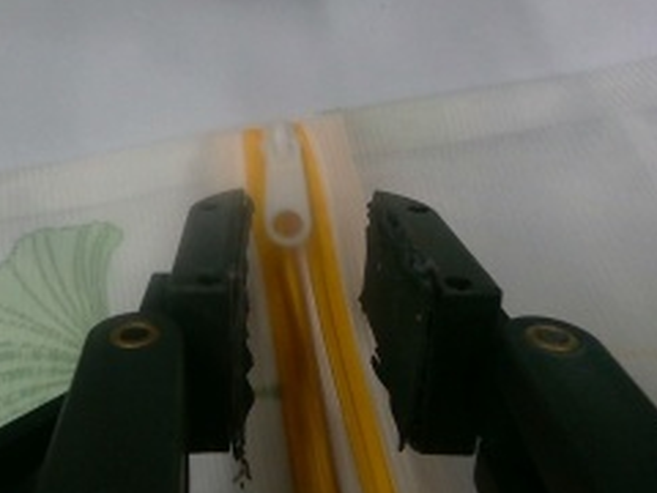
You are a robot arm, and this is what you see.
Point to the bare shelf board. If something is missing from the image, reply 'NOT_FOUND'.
NOT_FOUND
